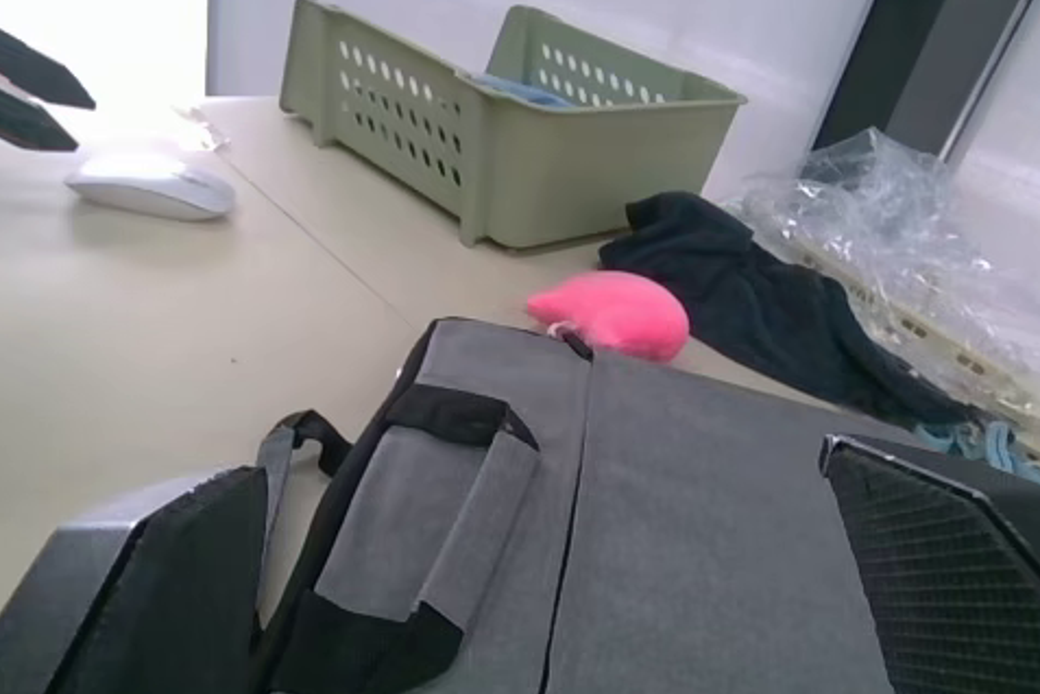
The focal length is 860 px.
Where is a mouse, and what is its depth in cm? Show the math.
Position in the image: (149, 184)
Endpoints: (77, 169), (233, 200)
Size in pixels = √((233 − 77)² + (200 − 169)²) = 159 px
Actual size ≈ 10.2 cm
Depth = focal length × actual size / size in pixels = 860 × 10.2 / 159 = 55.2 cm
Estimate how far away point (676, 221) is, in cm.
62.8
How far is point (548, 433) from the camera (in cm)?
38.5
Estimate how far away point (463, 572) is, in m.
0.297
